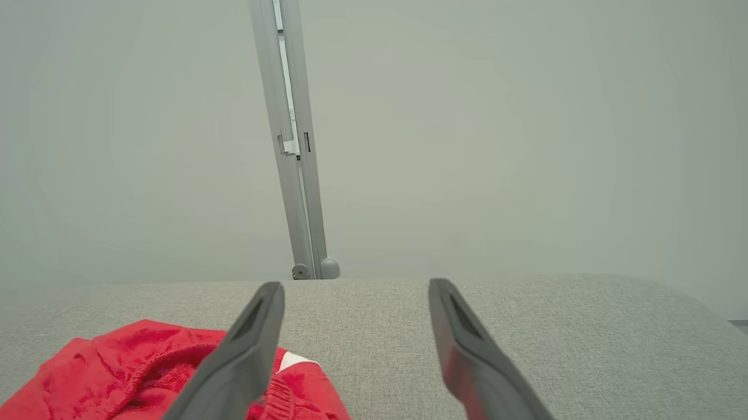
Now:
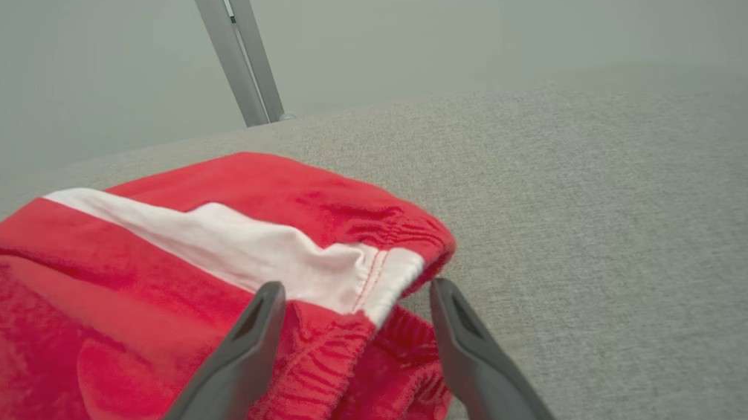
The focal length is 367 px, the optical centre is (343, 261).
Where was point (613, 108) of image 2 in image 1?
[585, 318]
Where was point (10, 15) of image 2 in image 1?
[135, 159]
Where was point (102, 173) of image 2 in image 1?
[200, 303]
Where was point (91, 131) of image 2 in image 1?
[166, 248]
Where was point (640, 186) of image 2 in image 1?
[598, 386]
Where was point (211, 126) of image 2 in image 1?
[265, 259]
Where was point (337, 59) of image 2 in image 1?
[377, 226]
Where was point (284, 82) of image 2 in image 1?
[331, 235]
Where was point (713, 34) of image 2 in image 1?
[680, 244]
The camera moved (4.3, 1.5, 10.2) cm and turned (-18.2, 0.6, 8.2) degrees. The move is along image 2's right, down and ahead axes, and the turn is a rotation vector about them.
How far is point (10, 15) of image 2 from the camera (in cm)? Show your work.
In image 1: (135, 159)
Lens distortion: too large to triangulate
Depth: about 52.0 cm
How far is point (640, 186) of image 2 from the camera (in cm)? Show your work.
In image 1: (598, 386)
Lens distortion: small
Corrected for the turn = (598, 386) rotated by (18.2, -0.6, -8.2) degrees = (589, 230)
Parallax in x = 589 - 640 = -51 px
Pixels from centre = 589 - 343 = 246 px
Depth = (focal length * move right - pixels from centre * move ahead) / parallax = (367 * 4.3 - 246 * 10.2) / (-51) = (1578.1 - 2509.2) / (-51) = -931.1 / (-51) = 18.3 cm
